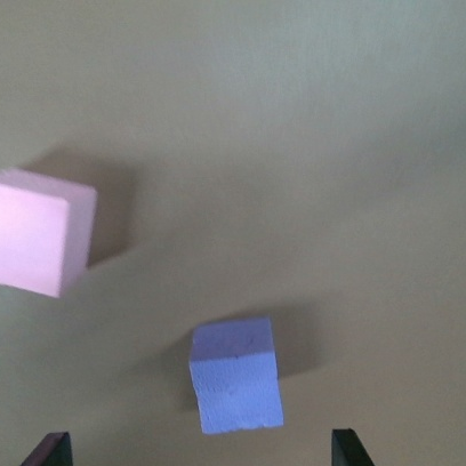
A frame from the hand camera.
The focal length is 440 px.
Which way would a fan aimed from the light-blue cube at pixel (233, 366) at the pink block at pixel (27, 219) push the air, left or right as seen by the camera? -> Left.
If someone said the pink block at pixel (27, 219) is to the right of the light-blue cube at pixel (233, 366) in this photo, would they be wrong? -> Yes.
